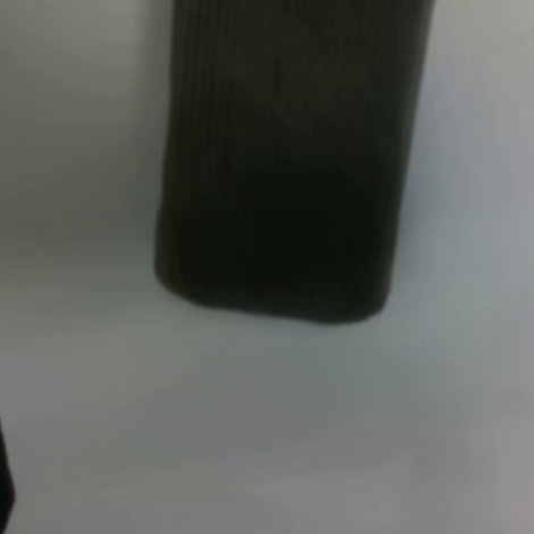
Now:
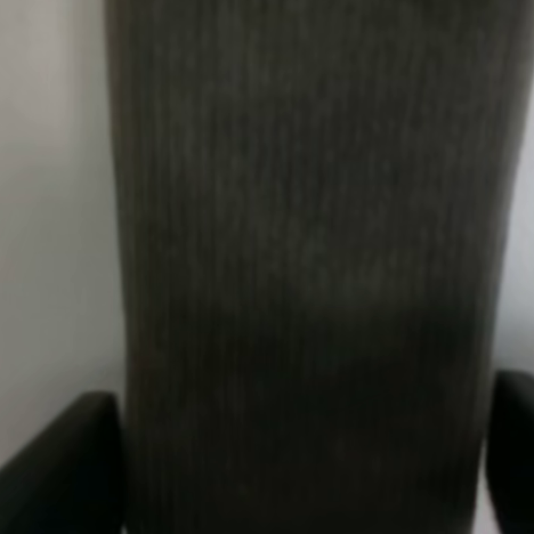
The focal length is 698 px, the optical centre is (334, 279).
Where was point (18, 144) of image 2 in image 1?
out of view
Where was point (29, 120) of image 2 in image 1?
out of view
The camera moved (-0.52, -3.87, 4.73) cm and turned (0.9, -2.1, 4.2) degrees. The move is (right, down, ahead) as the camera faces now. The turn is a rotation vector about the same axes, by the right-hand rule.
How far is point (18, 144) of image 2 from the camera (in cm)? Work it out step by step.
Match in image 1: out of view, so can't triangulate
Estimated depth ≈ 11.6 cm
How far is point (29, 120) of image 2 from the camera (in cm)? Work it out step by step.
Match in image 1: out of view, so can't triangulate
Estimated depth ≈ 11.5 cm
